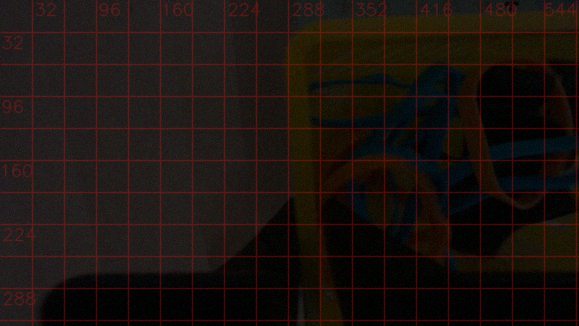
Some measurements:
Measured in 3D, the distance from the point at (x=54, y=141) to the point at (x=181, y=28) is 0.135 m.
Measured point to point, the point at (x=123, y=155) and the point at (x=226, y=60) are 0.117 m apart.
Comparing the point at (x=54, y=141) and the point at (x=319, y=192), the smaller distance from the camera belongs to the point at (x=319, y=192).
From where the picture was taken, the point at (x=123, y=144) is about 0.242 m away.
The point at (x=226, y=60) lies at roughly 0.242 m from the camera.
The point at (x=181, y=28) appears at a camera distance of 0.230 m.
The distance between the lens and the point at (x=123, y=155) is 0.245 m.
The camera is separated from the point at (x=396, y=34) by 0.072 m.
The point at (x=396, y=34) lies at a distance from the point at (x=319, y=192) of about 0.058 m.
